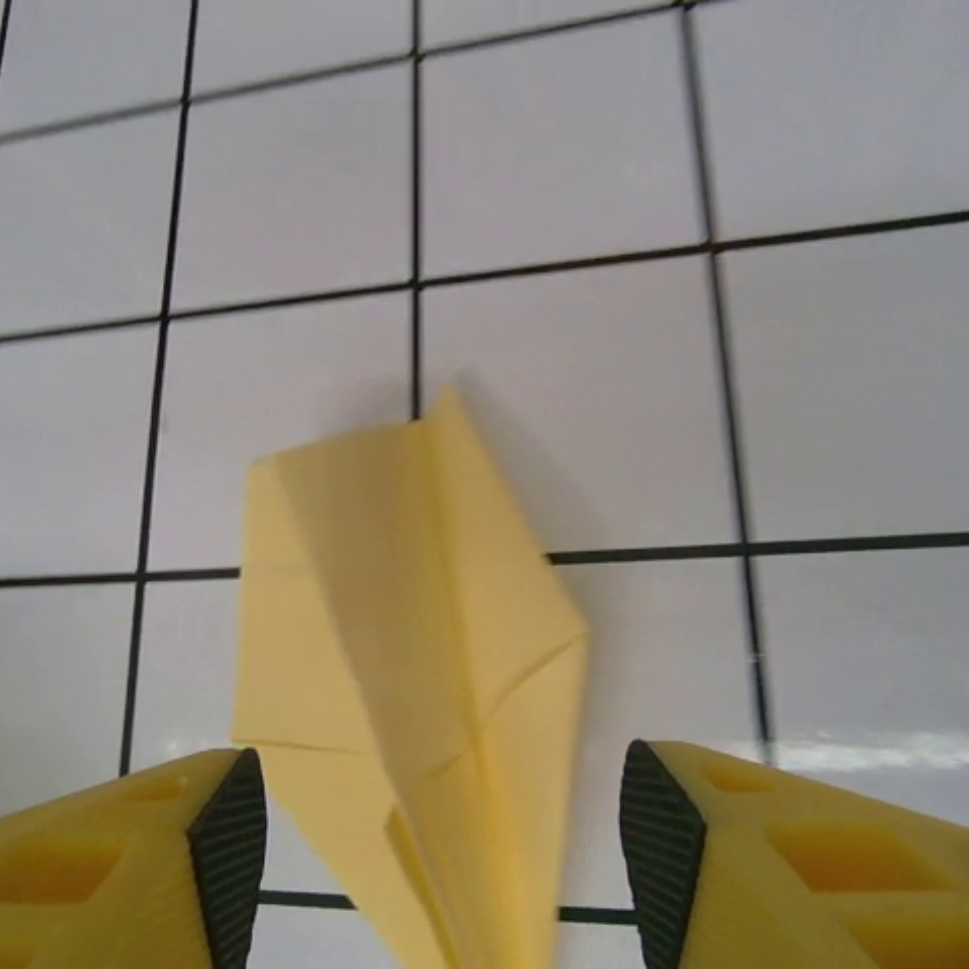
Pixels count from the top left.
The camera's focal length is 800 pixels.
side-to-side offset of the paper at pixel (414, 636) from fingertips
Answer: 0.2 inches left.
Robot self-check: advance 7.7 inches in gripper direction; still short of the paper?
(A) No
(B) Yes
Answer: A
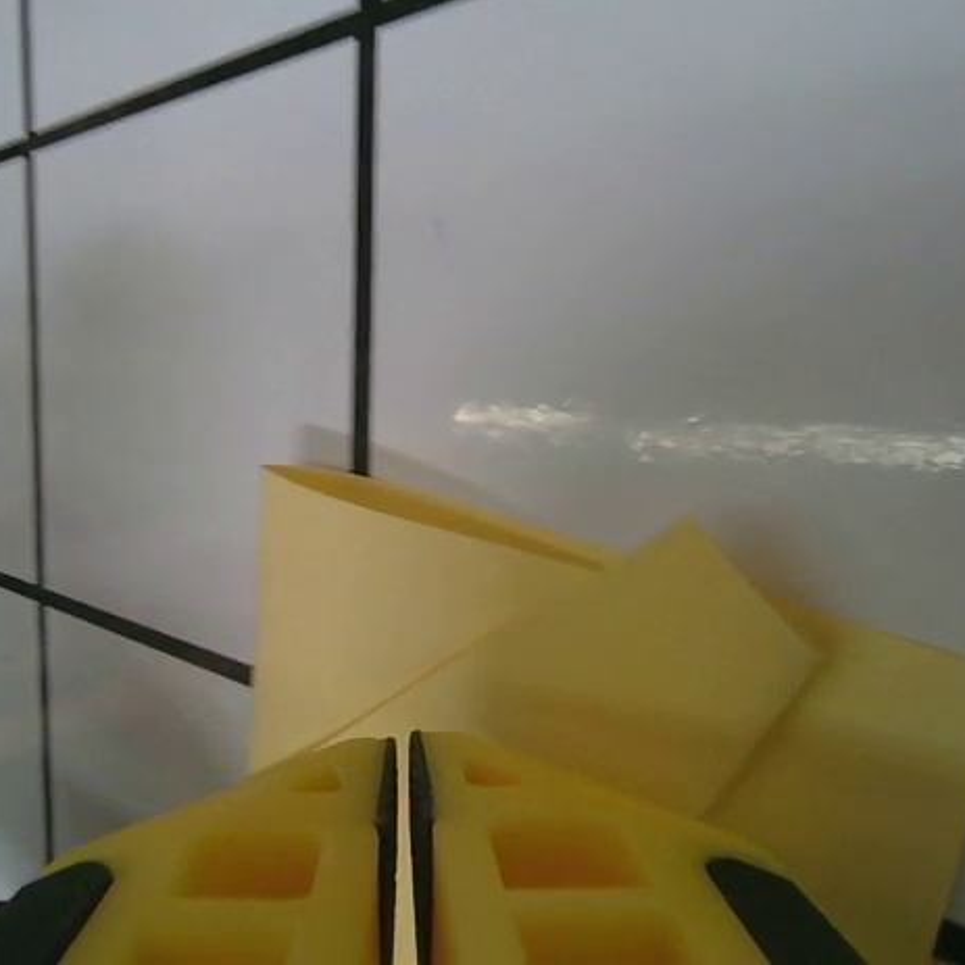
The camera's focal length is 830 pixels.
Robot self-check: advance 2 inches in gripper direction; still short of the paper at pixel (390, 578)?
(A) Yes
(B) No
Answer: B
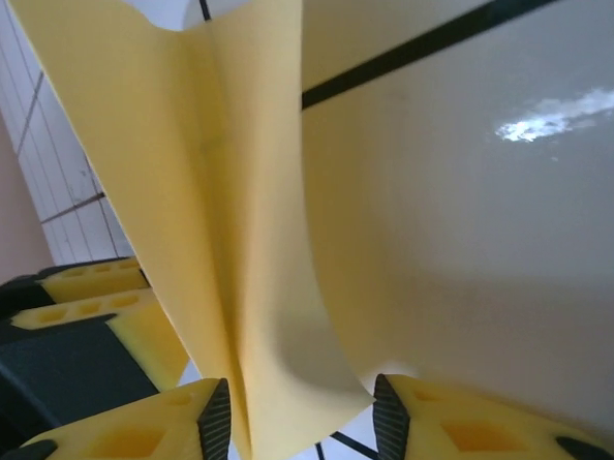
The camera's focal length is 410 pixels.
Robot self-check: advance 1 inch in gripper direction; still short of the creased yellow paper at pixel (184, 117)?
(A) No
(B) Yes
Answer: B
